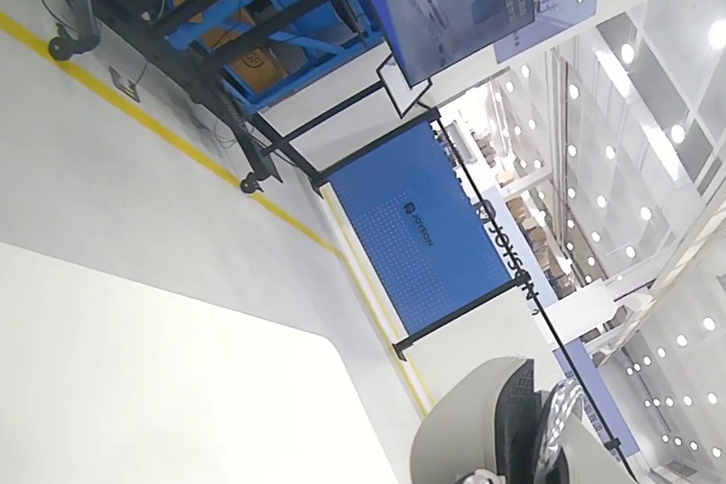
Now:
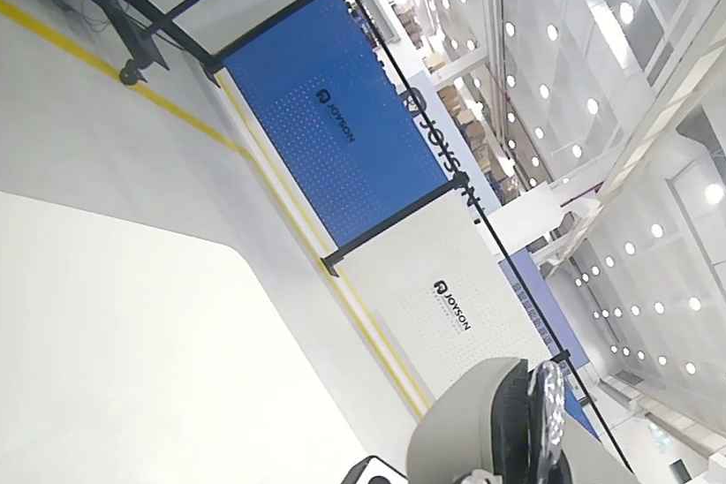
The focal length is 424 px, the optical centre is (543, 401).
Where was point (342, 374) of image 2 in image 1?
[399, 451]
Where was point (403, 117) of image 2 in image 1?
[475, 224]
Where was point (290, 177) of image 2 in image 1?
[374, 274]
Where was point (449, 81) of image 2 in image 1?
[517, 194]
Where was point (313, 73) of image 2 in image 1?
[402, 189]
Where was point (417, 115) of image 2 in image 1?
[487, 222]
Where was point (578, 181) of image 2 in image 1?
[632, 278]
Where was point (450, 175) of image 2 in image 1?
[513, 273]
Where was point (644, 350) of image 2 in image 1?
[697, 440]
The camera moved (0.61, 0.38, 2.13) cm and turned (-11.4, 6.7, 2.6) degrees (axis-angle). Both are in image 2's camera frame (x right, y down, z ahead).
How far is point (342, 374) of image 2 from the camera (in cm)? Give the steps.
In image 1: (399, 451)
Lens distortion: small
With the camera's turn undone = (399, 451) rotated by (11.4, -6.7, -2.6) degrees = (343, 375)
Disparity in x = 343 − 342 = 1 px, too small to triangulate
Estimated depth ≈ 226.6 cm
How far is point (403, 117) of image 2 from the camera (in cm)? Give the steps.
In image 1: (475, 224)
Lens distortion: too large to triangulate
Estimated depth ≈ 260.2 cm
